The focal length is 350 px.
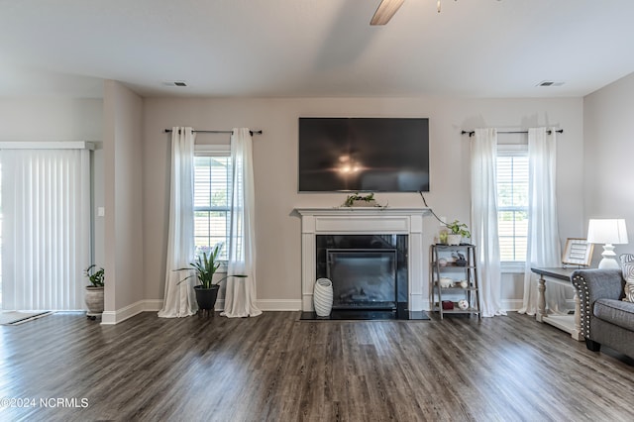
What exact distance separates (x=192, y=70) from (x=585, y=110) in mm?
5068

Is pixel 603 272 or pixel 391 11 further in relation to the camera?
pixel 603 272

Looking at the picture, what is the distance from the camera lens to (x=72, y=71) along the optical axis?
3.97m

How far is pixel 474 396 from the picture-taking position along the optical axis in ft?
8.05

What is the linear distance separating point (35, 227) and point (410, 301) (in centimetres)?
515

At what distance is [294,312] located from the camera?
467 centimetres

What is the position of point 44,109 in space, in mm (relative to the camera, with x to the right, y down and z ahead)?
(-3814, -1419, 4934)

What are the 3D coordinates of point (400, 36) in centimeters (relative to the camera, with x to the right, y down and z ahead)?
(74, -155, 313)

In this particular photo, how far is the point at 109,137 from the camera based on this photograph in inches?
167

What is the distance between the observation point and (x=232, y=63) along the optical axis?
12.2 feet

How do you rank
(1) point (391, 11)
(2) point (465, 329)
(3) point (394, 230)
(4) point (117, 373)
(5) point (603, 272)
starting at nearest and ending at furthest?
1. (1) point (391, 11)
2. (4) point (117, 373)
3. (5) point (603, 272)
4. (2) point (465, 329)
5. (3) point (394, 230)

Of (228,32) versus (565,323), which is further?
(565,323)

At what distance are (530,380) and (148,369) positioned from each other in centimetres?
304

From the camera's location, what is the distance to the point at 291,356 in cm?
319

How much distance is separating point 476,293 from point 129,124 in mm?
4941

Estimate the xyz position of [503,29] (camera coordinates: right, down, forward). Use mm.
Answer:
(1603, -1560, 3029)

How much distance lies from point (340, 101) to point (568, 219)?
3.48 m

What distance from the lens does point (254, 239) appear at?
4.66 m

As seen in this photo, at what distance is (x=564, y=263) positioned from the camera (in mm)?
4352

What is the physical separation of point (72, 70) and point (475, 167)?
5.00 m

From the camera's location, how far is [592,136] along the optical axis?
462cm

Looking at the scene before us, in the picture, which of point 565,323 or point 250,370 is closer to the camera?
point 250,370

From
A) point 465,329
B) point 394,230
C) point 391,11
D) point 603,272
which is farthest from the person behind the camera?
point 394,230
